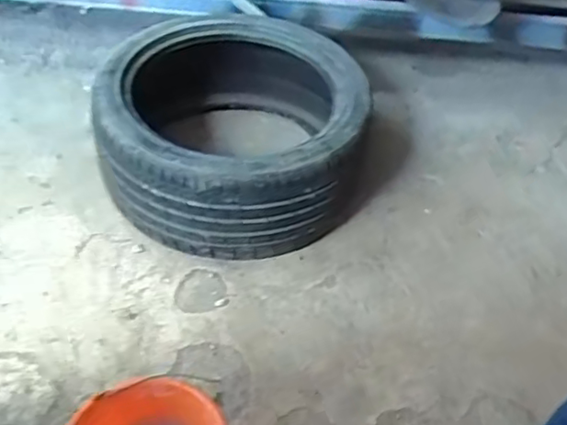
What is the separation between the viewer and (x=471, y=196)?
61.36 inches

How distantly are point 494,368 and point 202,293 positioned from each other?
1.976 ft

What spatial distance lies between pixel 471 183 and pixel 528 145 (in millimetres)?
220

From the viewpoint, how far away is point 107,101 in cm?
122.0

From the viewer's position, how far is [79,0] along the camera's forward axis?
1597 mm

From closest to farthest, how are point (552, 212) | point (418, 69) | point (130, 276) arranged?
point (130, 276), point (552, 212), point (418, 69)

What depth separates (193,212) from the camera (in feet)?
4.027

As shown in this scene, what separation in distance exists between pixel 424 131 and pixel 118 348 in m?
0.948

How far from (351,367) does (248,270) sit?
301 millimetres

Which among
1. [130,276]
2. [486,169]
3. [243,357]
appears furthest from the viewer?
[486,169]

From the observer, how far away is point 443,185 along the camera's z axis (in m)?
1.547

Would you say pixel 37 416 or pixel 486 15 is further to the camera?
pixel 486 15

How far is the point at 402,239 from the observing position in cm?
147.2

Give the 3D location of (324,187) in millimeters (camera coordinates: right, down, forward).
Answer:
(85, -51, 1283)

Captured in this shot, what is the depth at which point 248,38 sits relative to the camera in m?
1.528

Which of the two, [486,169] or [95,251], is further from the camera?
[486,169]

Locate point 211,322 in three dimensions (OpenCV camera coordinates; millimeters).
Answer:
(-144, 222, 1248)

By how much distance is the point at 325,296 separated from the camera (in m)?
1.298

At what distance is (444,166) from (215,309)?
70.0cm

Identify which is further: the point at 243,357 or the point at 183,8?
the point at 183,8

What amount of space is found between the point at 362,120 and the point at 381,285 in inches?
13.80

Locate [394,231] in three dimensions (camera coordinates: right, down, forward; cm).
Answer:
(26.1, 4.5, 146.2)

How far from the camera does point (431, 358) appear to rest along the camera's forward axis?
1229 mm
